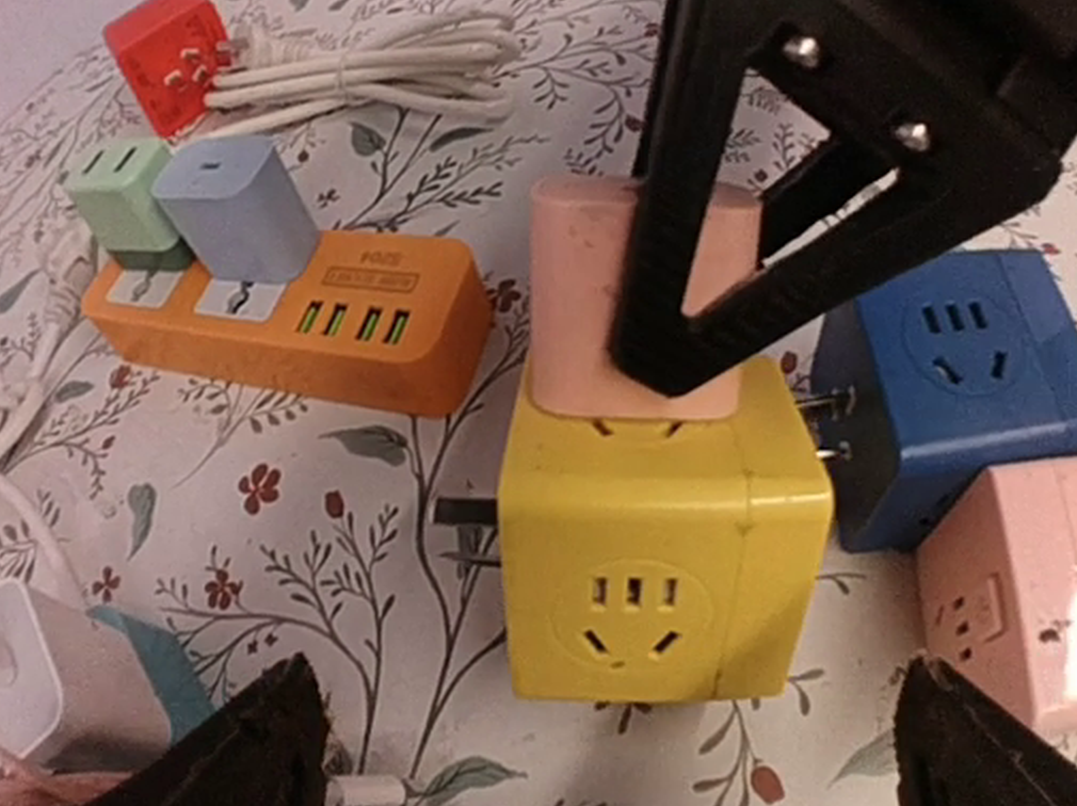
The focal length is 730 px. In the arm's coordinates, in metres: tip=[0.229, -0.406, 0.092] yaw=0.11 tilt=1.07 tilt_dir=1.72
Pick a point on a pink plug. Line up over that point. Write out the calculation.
Pink plug: at (1075, 583)
Spot straight below the gripper: (636, 749)
Offset right in the picture ≈ 0.092 m
Offset up in the picture ≈ 0.018 m
Picture right, in the arm's axes = (cos(yaw), sin(yaw)) = (cos(0.11), sin(0.11)) = (0.994, 0.110)
Picture up, in the arm's axes = (-sin(yaw), cos(yaw)) = (-0.110, 0.994)
Move = offset right · picture right + offset up · picture up = 0.092 · (0.994, 0.110) + 0.018 · (-0.110, 0.994) = (0.089, 0.028) m
Goal = tip + move = (0.229, -0.406) + (0.089, 0.028) = (0.318, -0.378) m
Length of the move = √(0.089² + 0.028²) = 0.093 m
Lined up before the move (within 0.02 m)? 0.093 ≥ 0.02, so no
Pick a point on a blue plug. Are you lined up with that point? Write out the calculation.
Blue plug: at (958, 372)
Spot straight below the gripper: (636, 749)
Offset right in the picture ≈ 0.077 m
Offset up in the picture ≈ 0.070 m
Picture right, in the arm's axes = (cos(yaw), sin(yaw)) = (cos(0.11), sin(0.11)) = (0.994, 0.110)
Picture up, in the arm's axes = (-sin(yaw), cos(yaw)) = (-0.110, 0.994)
Move = offset right · picture right + offset up · picture up = 0.077 · (0.994, 0.110) + 0.070 · (-0.110, 0.994) = (0.069, 0.078) m
Goal = tip + move = (0.229, -0.406) + (0.069, 0.078) = (0.298, -0.328) m
Length of the move = √(0.069² + 0.078²) = 0.104 m
Lined up (within 0.02 m)? 0.104 ≥ 0.02, so no
